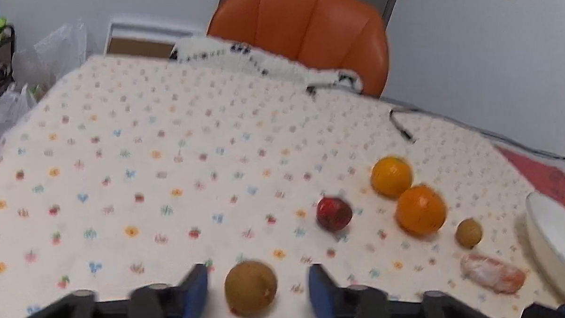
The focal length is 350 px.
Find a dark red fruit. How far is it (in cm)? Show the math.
Position in the image: (332, 211)
Endpoints: (317, 204), (348, 223)
Size in pixels = √((348 − 317)² + (223 − 204)²) = 36 px
Physical size ≈ 2.6 cm
Distance = focal length × physical size ÷ size in pixels = 350 × 2.6 ÷ 36 = 25.3 cm
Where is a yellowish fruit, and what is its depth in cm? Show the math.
Position in the image: (392, 173)
Endpoints: (386, 196), (397, 157)
Size in pixels = √((397 − 386)² + (196 − 157)²) = 41 px
Physical size ≈ 3.7 cm
Distance = focal length × physical size ÷ size in pixels = 350 × 3.7 ÷ 41 = 31.6 cm
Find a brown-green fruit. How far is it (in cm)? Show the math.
Position in the image: (251, 281)
Endpoints: (251, 260), (251, 315)
Size in pixels = 315 − 260 = 55 px
Physical size ≈ 2.8 cm
Distance = focal length × physical size ÷ size in pixels = 350 × 2.8 ÷ 55 = 17.8 cm
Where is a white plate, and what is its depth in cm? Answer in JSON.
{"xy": [553, 230], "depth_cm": 33.7}
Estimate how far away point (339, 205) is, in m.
0.24
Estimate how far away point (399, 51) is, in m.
1.58
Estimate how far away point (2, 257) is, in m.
0.15
